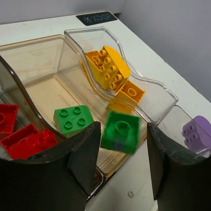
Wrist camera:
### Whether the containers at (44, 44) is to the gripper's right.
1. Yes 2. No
2.

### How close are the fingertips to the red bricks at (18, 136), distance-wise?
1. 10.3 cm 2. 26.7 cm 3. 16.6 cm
1.

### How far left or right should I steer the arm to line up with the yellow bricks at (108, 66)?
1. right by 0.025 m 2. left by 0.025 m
2.

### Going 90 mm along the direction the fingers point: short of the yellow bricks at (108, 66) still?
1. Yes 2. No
1.

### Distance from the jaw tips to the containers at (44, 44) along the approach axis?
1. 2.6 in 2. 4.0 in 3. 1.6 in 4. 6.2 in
2.

